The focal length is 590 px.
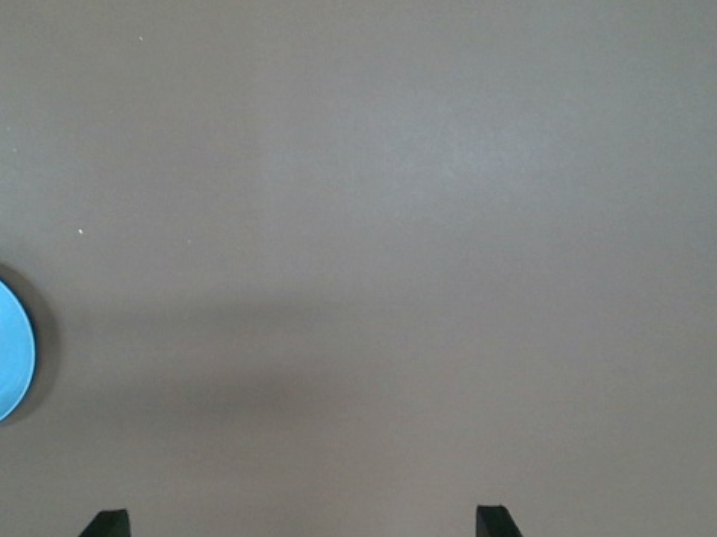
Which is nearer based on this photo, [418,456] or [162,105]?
[162,105]

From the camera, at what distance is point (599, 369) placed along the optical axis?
646 millimetres

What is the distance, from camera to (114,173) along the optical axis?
62.0 centimetres

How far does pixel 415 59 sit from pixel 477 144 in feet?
0.351

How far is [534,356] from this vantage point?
25.33 inches

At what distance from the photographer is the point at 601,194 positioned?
62.7 centimetres

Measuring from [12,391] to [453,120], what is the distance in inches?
21.97

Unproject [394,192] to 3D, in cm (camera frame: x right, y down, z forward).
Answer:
(3.7, -7.9, 62.5)

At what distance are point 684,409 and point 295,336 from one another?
44.1cm

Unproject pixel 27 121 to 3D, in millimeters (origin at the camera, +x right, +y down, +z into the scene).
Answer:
(-348, -155, 614)

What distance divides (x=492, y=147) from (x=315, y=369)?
0.994 ft

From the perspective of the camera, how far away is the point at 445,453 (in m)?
0.654

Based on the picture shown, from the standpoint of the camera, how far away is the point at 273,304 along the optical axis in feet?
2.083

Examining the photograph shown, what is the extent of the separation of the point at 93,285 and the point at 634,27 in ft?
2.056

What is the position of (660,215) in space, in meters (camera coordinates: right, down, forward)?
(0.319, -0.056, 0.630)

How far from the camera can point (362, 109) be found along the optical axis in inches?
24.25

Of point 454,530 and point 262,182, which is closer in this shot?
point 262,182

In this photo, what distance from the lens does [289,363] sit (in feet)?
2.105

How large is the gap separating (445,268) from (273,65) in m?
0.277

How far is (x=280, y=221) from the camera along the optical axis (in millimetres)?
626
